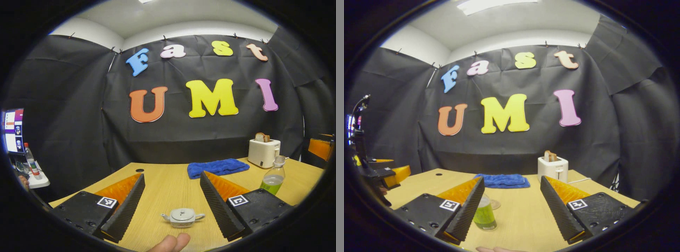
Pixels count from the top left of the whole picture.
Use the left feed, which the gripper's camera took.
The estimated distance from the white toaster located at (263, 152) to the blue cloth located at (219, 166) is 0.251 m.
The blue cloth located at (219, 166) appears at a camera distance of 0.481 m.
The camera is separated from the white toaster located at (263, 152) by 0.382 m.
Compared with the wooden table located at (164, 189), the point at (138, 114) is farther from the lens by 0.399 m.
